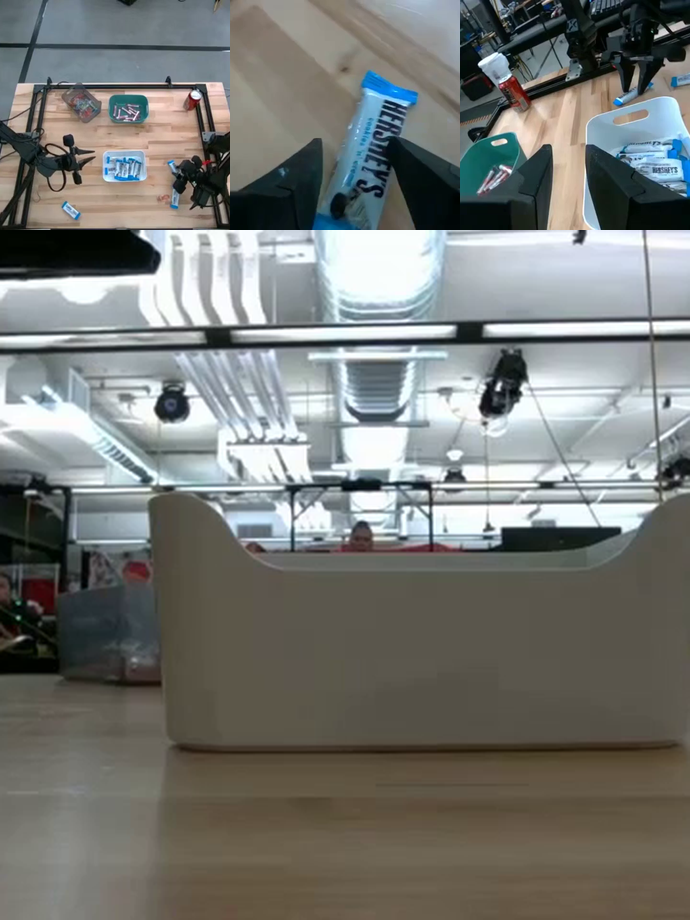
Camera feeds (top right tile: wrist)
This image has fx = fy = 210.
tool tip to the white bin @ (644, 121), distance please
(in millimetres) Use a full sentence. The white bin @ (644, 121) lies roughly 270 mm from the fingertips.
